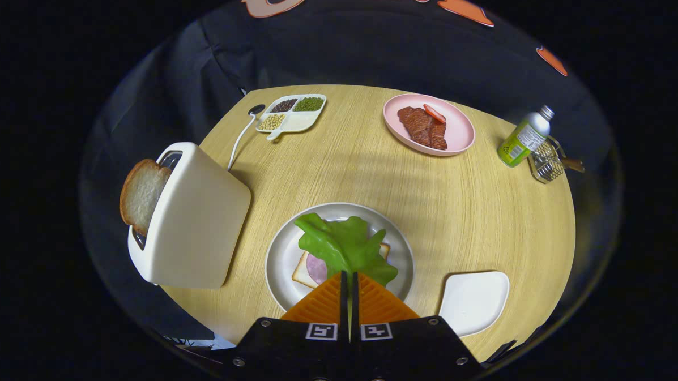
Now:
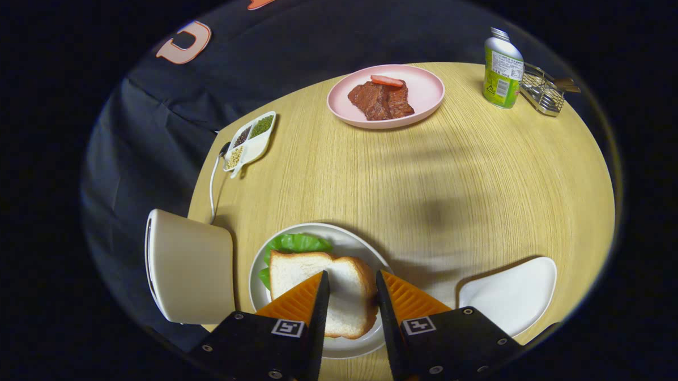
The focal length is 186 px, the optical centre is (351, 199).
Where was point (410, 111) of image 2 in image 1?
[444, 146]
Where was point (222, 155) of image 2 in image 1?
[254, 114]
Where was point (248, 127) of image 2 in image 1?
[291, 99]
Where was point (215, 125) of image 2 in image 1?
[245, 84]
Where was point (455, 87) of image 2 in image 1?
[479, 137]
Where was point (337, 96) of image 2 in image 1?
[390, 108]
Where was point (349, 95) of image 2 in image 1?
[399, 111]
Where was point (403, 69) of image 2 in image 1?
[448, 108]
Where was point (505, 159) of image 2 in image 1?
[495, 202]
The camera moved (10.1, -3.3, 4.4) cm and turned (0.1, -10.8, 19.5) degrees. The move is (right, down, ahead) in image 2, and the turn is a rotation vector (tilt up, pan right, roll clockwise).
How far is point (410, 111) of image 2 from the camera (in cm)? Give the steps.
Match in image 1: (444, 146)
Lens distortion: too large to triangulate
Depth ≈ 23.9 cm
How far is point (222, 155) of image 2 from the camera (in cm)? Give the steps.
Match in image 1: (254, 114)
Lens distortion: too large to triangulate
Depth ≈ 44.4 cm
